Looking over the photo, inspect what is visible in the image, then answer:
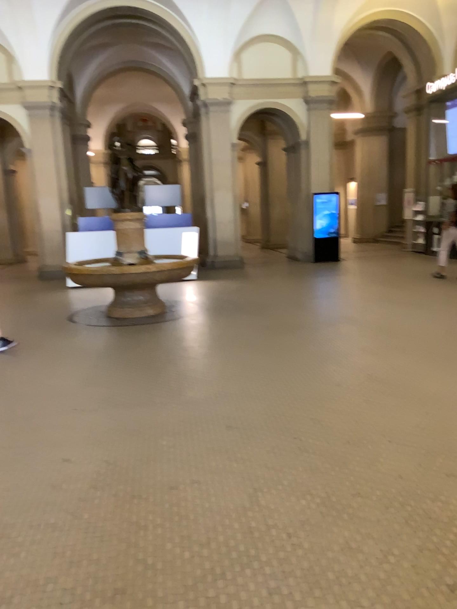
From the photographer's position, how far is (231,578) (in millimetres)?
2012

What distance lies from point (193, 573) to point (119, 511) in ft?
1.96

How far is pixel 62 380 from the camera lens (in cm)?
451

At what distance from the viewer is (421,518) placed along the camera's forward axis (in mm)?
2318

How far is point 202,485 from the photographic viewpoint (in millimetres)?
2693

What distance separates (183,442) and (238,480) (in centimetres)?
60

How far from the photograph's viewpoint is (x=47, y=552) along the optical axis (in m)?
2.22

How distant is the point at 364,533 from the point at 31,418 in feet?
8.26

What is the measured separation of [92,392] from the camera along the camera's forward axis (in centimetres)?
418

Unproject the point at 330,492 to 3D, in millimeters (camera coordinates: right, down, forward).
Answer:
(515, 963, 2566)

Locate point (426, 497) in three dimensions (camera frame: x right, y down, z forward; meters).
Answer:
(0.97, 0.96, 2.48)

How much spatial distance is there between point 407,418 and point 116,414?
2.04 metres

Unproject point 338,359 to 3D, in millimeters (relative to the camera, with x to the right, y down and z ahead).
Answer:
(1012, 527, 4715)

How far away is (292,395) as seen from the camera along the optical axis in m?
3.93

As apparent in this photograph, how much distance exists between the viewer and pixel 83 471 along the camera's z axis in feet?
9.50

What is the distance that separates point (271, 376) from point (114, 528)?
2.26 metres

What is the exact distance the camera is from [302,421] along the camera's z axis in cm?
345
